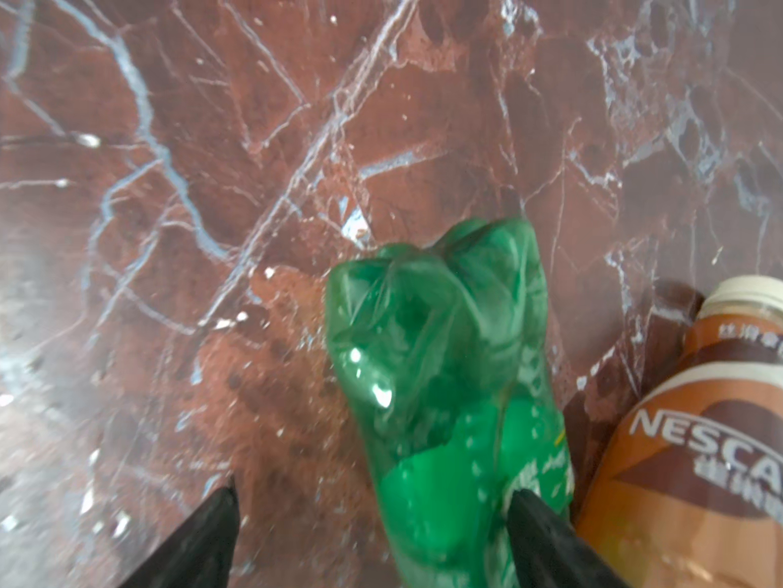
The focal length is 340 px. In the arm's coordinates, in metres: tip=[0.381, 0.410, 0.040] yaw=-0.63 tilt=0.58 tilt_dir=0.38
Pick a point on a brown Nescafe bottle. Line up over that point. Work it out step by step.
Brown Nescafe bottle: pixel (701, 475)
Going straight down, the gripper lands at: (364, 503)
Gap right in the image ≈ 0.113 m
Gap up in the image ≈ -0.002 m
Image right, in the arm's axes = (cos(yaw), sin(yaw)) = (cos(-0.63), sin(-0.63)) = (0.808, -0.589)
Image up, in the arm's axes = (-sin(yaw), cos(yaw)) = (0.589, 0.808)
Move = gap right * image right + gap up * image up = 0.113 * (0.808, -0.589) + (-0.002) * (0.589, 0.808) = (0.090, -0.068) m
New position = tip + move = (0.381, 0.410) + (0.090, -0.068) = (0.471, 0.342) m
Length of the move = sqrt(0.090^2 + (-0.068)^2) = 0.113 m
Lined up to begin with (within 0.02 m)? 0.113 >= 0.02, so no
